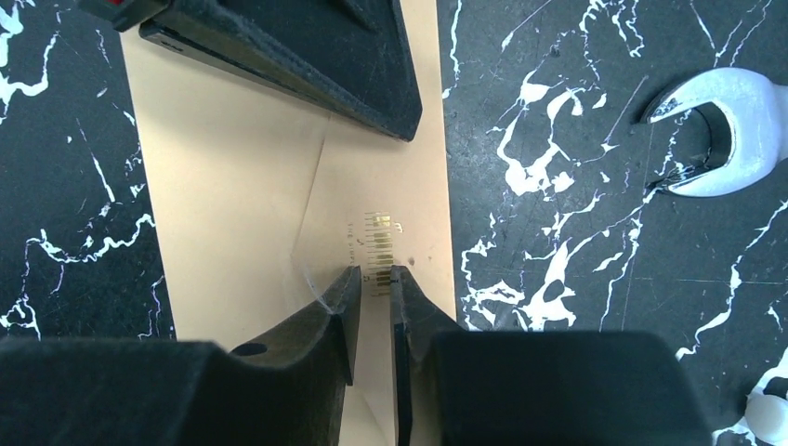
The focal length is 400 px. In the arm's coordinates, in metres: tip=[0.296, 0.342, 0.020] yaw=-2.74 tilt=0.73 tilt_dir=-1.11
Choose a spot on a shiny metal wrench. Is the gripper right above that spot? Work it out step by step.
Shiny metal wrench: pixel (740, 102)
Going straight down, the gripper lands at: (374, 272)
Gap right in the image ≈ 0.123 m
Gap up in the image ≈ 0.060 m
Image right, in the arm's axes = (cos(yaw), sin(yaw)) = (cos(-2.74), sin(-2.74)) = (-0.920, -0.391)
Image up, in the arm's axes = (-sin(yaw), cos(yaw)) = (0.391, -0.920)
Move = gap right * image right + gap up * image up = 0.123 * (-0.920, -0.391) + 0.060 * (0.391, -0.920) = (-0.090, -0.103) m
Goal = tip + move = (0.296, 0.342) + (-0.090, -0.103) = (0.206, 0.239) m
Distance to move = sqrt((-0.090)^2 + (-0.103)^2) = 0.137 m
Lined up (within 0.02 m)? 0.137 >= 0.02, so no
